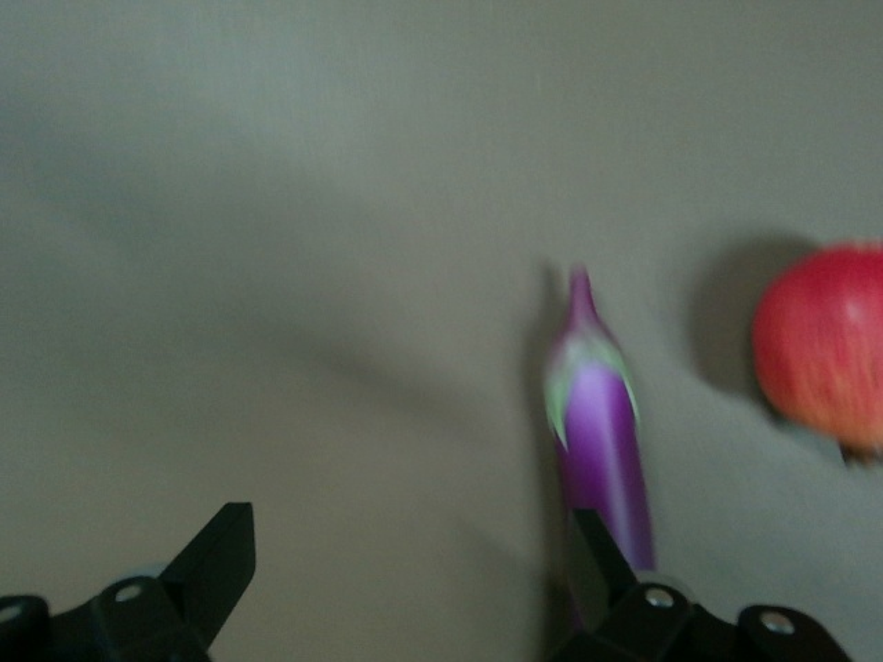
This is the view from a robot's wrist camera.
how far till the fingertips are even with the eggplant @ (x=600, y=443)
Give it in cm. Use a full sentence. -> The fingertips would come level with the eggplant @ (x=600, y=443) after a forward move of 5.7 cm.
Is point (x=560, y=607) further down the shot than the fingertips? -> Yes.
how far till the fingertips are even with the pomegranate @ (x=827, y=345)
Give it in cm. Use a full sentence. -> The fingertips would come level with the pomegranate @ (x=827, y=345) after a forward move of 2.9 cm.
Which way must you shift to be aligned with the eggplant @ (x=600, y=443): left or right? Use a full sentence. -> To bring the tool in line with the eggplant @ (x=600, y=443), nudge it right.
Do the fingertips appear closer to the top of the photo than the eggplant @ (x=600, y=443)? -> No.
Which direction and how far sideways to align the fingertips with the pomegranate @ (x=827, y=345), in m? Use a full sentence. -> Measured sideways from the fingers, the position of the pomegranate @ (x=827, y=345) is 0.146 m to the right.
